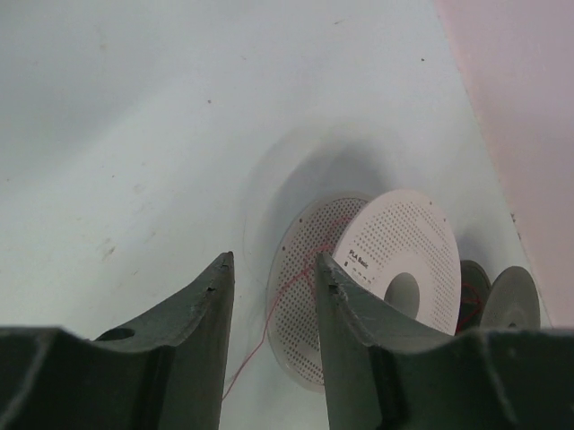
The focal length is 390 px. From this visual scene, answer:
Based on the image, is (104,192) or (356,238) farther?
(356,238)

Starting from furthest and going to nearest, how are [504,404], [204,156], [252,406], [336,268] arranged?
[252,406] → [204,156] → [336,268] → [504,404]

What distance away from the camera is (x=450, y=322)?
15.19 inches

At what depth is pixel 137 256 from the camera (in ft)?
0.830

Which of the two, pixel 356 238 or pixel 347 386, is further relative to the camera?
pixel 356 238

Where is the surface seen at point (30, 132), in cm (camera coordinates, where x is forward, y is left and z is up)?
(21.2, 14.4, 4.7)

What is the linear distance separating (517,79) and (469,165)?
0.121 m

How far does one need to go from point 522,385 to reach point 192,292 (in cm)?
8.4

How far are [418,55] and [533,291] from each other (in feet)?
1.148

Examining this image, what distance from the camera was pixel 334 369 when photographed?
9.9cm

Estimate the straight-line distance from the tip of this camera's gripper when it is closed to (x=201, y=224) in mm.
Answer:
145

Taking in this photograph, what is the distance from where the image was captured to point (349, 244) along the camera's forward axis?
0.942ft

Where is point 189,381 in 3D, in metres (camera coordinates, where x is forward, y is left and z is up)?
(0.074, 0.019, -0.032)

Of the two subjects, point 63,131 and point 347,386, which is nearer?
point 347,386

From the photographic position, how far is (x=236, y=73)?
0.297 meters

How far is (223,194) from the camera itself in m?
0.293

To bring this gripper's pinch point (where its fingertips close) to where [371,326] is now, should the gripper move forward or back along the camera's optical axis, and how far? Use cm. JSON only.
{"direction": "back", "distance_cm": 6.8}

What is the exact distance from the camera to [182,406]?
0.069 metres

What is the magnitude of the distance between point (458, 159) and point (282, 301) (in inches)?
13.31

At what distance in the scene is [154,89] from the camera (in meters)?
0.257

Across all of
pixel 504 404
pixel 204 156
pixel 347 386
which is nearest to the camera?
pixel 504 404

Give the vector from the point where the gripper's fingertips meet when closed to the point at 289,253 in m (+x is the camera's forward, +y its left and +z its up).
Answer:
(0.187, -0.007, -0.015)

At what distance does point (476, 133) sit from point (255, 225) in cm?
40.2

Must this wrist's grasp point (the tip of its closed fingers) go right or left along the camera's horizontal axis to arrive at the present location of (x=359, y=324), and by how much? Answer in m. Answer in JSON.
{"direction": "right", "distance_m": 0.020}

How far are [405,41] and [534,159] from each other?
0.932 ft

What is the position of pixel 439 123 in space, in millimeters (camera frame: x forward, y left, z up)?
(489, -193, 116)

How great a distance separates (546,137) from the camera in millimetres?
530
